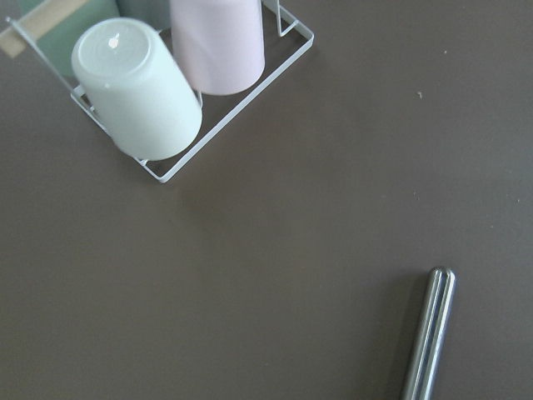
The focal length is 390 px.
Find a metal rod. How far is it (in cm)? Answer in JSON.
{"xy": [425, 357], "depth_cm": 35.0}
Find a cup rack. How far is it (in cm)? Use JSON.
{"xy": [289, 25], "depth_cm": 42.4}
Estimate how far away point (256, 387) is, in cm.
34.5
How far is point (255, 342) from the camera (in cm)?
35.3
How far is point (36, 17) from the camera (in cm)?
22.3
